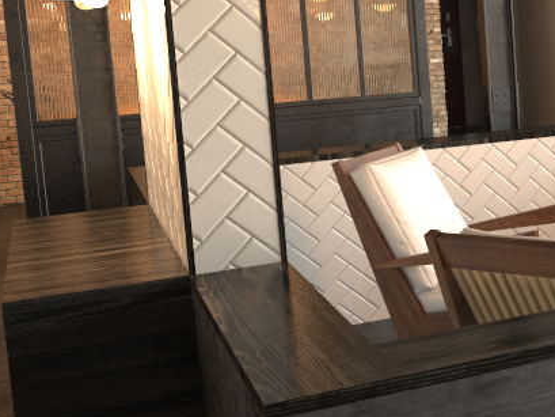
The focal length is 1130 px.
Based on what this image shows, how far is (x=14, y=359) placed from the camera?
3.28m

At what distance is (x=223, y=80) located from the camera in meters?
3.25

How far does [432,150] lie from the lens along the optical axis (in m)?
5.72

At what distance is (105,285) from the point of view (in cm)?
331

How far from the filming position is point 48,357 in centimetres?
329

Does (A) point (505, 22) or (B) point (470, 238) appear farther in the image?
(A) point (505, 22)

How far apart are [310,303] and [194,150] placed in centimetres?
63

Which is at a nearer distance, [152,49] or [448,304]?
[448,304]

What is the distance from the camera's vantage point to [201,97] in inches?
128

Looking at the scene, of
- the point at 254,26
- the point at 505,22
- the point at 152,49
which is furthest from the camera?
the point at 505,22

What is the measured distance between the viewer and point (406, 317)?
465cm

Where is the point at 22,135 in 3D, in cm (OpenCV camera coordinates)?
(-125, -41, 721)

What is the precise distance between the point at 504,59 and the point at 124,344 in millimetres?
3704

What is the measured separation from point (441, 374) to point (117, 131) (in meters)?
4.18

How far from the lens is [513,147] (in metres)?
5.79

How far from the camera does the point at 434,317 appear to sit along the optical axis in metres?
4.58

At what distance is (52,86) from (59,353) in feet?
13.5

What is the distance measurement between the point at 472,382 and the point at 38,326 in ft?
4.48

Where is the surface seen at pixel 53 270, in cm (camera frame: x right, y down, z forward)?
(-54, 16, 358)

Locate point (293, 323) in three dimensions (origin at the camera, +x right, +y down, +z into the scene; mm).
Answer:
(38, 249, 2677)

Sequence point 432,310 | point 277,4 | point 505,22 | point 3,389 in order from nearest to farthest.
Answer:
point 432,310, point 3,389, point 505,22, point 277,4

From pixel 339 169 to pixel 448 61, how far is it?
9.49 meters

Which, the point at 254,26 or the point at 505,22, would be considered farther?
the point at 505,22
